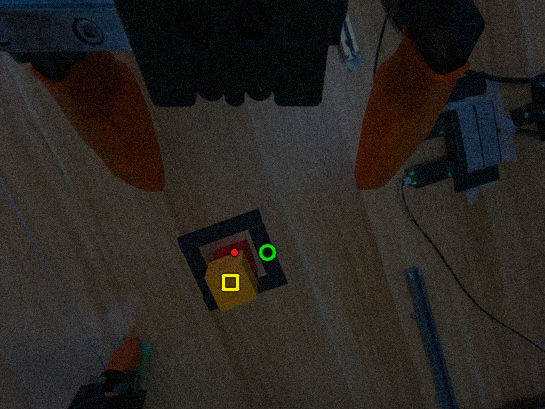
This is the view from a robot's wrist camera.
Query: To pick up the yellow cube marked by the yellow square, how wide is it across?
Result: approx. 4.3 cm
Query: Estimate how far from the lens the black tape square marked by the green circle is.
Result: approx. 40.2 cm
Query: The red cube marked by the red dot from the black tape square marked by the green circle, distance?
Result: approx. 5.8 cm
